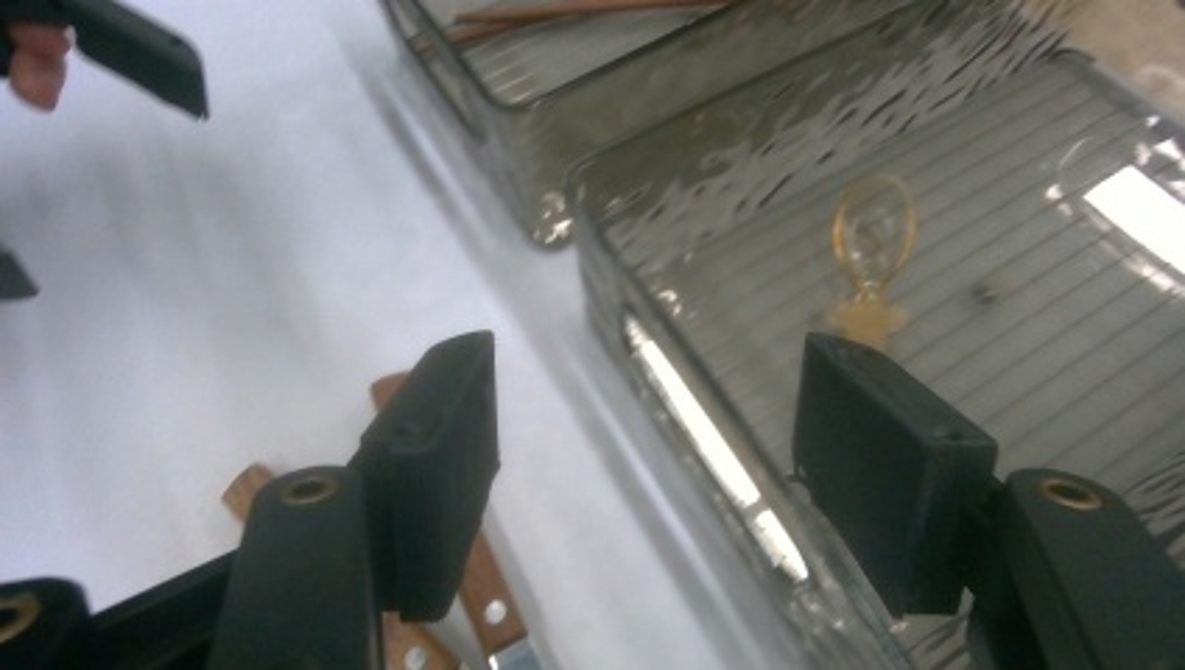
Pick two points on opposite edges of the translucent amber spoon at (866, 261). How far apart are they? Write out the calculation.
Actual span ≈ 2.6 cm
Opposite edges: (837, 260), (904, 264)
Span in the image = sqrt((904 - 837)^2 + (264 - 260)^2) = 67 px
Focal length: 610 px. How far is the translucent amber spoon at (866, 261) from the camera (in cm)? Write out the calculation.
Depth = focal length * actual span / span in the image = 610 * 2.6 / 67 = 23.7 cm
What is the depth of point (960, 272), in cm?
22.8
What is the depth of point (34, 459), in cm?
22.0
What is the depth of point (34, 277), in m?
0.25
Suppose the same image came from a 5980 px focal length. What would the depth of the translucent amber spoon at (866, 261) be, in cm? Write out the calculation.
Depth = focal length * actual span / span in the image = 5980 * 2.6 / 67 = 232.1 cm
